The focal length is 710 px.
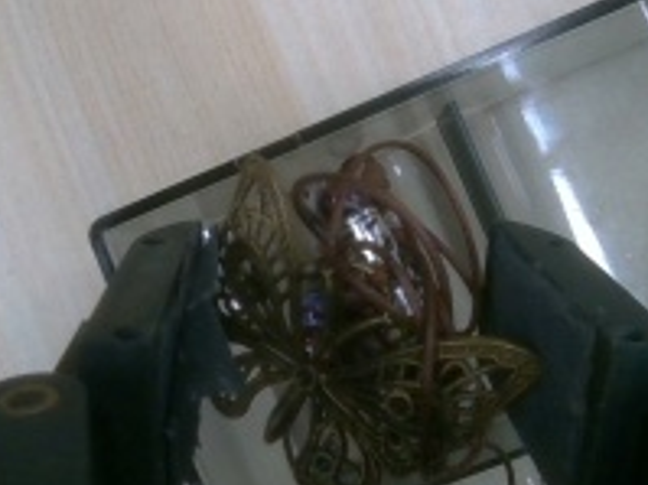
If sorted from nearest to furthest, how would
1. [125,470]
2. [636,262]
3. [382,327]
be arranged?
[125,470] → [382,327] → [636,262]

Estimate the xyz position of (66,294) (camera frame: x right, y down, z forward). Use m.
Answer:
(-0.057, 0.011, 0.152)

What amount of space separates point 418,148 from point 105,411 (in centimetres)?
9.3

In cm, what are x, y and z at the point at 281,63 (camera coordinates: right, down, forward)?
(-0.9, -3.8, 14.8)

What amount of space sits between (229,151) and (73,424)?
94mm

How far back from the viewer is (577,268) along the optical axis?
0.288 feet

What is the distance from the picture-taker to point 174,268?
8.8 centimetres

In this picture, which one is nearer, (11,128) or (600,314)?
(600,314)

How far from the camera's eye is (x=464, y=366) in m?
0.09

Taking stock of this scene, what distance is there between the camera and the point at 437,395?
94 millimetres

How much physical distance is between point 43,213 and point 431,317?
0.316 feet

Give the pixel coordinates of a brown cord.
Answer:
(405, 187)

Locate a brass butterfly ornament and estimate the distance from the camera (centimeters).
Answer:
[356,375], 9.7 centimeters

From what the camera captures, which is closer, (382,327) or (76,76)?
(382,327)

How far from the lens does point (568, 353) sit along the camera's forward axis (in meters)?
0.08

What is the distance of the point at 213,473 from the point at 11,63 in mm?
100

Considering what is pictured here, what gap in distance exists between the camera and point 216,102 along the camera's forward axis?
0.15 m

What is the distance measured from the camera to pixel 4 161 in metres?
0.15

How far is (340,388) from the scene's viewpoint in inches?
3.87
